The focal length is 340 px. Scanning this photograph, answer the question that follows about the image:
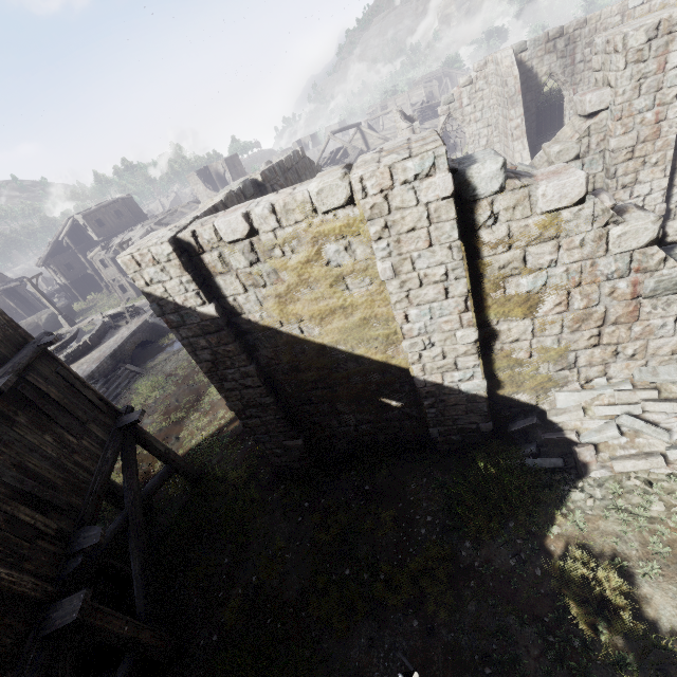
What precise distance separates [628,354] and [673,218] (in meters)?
5.98

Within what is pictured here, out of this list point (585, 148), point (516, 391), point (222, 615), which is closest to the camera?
point (516, 391)

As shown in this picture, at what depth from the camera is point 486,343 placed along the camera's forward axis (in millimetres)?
6582

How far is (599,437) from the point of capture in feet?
20.4

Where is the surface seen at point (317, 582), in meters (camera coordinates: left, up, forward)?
(0.45, -5.37, 7.46)

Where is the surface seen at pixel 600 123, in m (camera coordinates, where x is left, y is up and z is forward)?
(-6.39, 5.25, 8.26)

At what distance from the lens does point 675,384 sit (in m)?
6.23

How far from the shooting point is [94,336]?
22.9 m

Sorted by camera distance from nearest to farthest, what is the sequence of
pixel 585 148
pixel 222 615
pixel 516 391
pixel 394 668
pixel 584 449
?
1. pixel 394 668
2. pixel 584 449
3. pixel 516 391
4. pixel 222 615
5. pixel 585 148

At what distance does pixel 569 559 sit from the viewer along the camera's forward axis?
523 centimetres

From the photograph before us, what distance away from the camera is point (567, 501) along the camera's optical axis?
238 inches

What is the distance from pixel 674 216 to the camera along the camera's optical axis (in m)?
9.25

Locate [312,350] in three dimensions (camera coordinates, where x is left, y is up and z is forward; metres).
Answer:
(0.56, -0.26, 7.29)

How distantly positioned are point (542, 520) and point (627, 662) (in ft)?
6.41

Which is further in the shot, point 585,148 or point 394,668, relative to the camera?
point 585,148

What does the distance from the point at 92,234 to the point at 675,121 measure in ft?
160

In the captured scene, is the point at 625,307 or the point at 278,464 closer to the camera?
the point at 625,307

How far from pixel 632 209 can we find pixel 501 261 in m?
2.03

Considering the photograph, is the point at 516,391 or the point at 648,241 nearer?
the point at 648,241

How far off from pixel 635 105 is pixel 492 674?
37.6 ft

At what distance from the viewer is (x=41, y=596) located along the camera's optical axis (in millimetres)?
5484

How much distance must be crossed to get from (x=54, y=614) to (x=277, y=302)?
20.4ft

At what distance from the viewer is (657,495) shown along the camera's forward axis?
17.9ft
